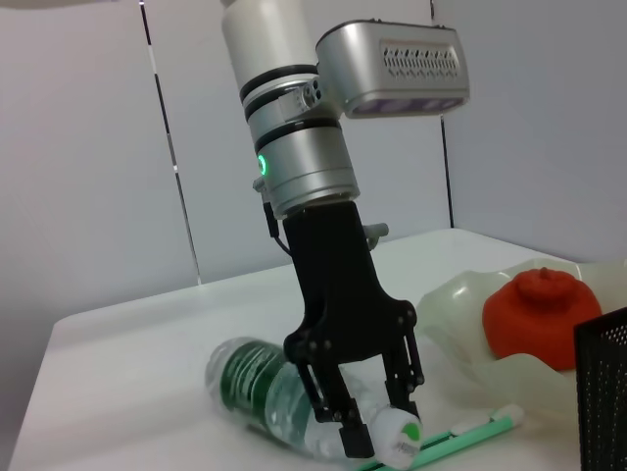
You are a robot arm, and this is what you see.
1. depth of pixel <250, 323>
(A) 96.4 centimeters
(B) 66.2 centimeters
B
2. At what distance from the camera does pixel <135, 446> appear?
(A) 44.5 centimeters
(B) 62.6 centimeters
A
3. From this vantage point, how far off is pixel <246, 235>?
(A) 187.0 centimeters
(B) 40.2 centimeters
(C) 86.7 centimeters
C
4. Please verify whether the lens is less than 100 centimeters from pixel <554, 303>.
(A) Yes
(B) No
A
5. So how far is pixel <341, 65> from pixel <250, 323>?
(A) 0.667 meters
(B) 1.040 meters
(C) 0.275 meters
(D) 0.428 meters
D
